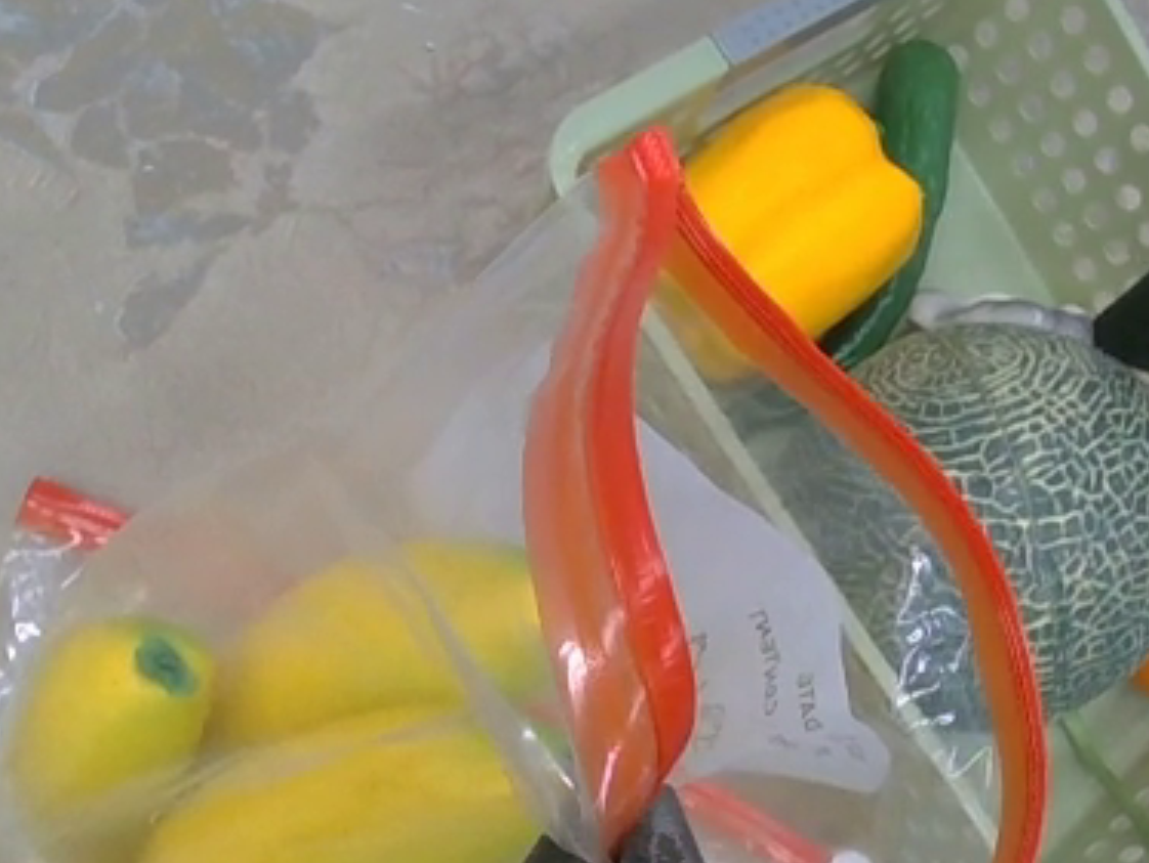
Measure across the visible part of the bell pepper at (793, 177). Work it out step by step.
True size: about 6.4 cm
Edge pixels: (738, 114), (884, 280)
Size in the image = sqrt((884 - 738)^2 + (280 - 114)^2) = 221 px
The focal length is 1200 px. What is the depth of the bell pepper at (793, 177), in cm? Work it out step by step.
Distance from the camera = focal length * true size / size in the image = 1200 * 6.4 / 221 = 34.8 cm
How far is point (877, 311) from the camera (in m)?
0.395
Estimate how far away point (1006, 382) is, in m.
0.309
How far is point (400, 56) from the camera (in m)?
0.367
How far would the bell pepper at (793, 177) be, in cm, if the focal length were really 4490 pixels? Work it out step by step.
Distance from the camera = focal length * true size / size in the image = 4490 * 6.4 / 221 = 130.0 cm
